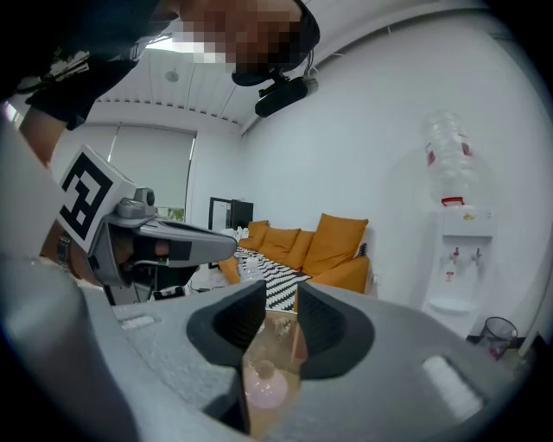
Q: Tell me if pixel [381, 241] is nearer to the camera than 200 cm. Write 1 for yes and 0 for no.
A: 1
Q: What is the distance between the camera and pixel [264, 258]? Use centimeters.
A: It's 124.7 cm away.
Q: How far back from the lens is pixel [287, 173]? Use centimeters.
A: Roughly 163.8 cm.
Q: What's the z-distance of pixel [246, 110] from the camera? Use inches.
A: Roughly 89.1 in from the viewpoint.
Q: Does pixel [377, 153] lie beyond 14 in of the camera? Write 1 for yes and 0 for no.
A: 1
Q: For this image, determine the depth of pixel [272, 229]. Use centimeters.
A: 159.2 cm, roughly.
